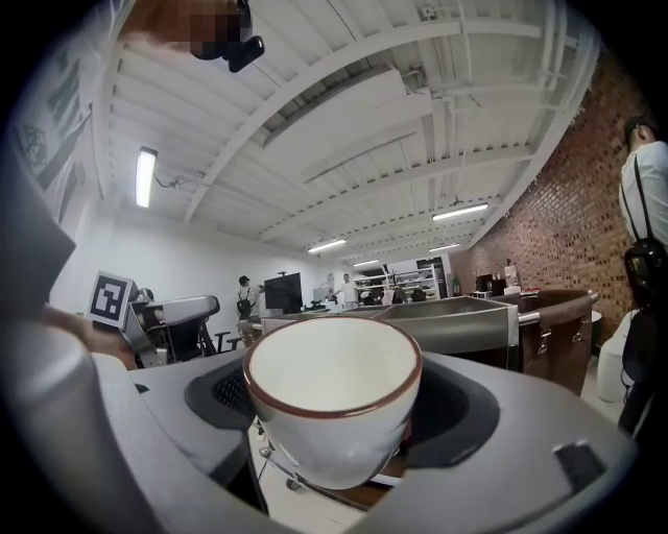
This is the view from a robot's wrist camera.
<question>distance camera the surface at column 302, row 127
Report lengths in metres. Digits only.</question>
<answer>1.12</answer>
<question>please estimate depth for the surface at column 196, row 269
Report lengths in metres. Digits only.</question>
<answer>2.46</answer>
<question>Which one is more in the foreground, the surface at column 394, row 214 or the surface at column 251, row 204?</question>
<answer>surface at column 251, row 204</answer>
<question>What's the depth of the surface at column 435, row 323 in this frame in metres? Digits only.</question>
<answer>0.27</answer>
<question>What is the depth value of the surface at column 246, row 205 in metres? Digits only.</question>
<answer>2.60</answer>
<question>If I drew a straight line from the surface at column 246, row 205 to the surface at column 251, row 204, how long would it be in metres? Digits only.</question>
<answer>0.09</answer>
